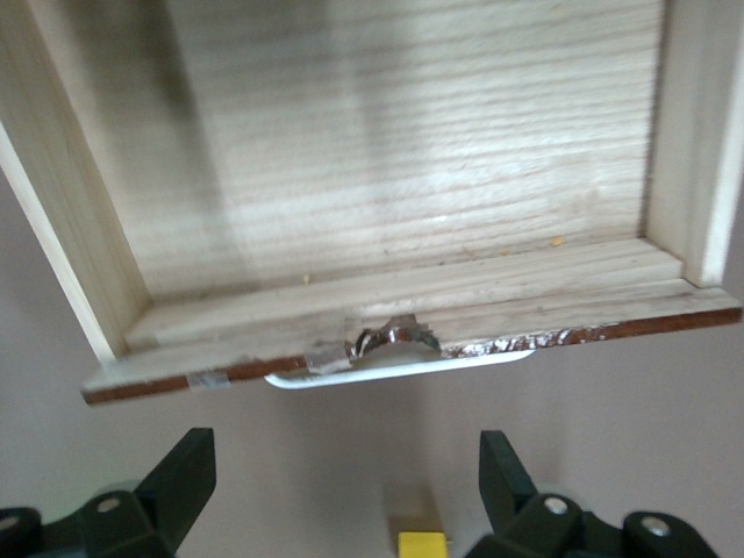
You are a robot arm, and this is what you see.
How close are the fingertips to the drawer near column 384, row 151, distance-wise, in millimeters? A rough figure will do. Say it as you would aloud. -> one hundred fifty-five millimetres
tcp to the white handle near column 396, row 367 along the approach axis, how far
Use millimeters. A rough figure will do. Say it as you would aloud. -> ninety-three millimetres
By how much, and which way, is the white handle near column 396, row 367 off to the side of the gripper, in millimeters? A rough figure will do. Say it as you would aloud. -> right by twenty-two millimetres
